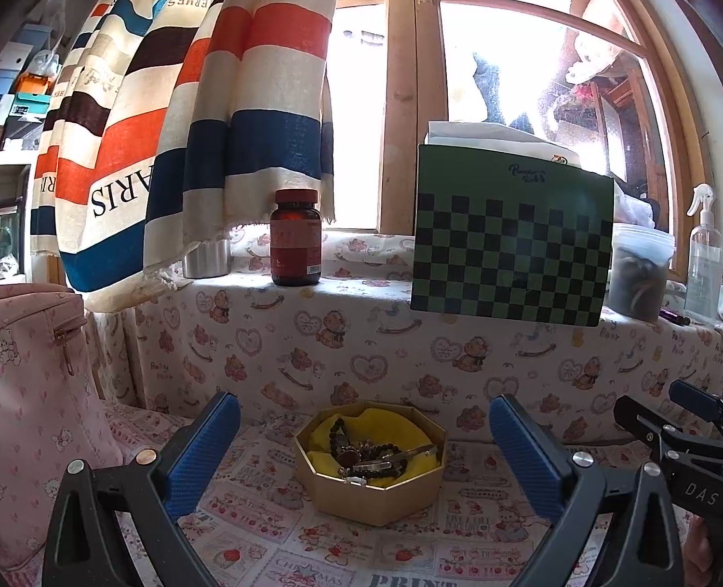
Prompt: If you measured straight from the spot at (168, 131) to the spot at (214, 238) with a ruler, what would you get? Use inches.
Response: 4.9

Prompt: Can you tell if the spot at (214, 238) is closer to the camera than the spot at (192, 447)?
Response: no

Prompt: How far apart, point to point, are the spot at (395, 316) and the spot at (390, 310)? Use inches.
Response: 0.3

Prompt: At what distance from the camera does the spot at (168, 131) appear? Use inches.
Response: 8.3

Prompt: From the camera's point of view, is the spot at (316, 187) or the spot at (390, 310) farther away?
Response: spot at (316, 187)

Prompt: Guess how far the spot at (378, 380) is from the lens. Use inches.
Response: 11.0

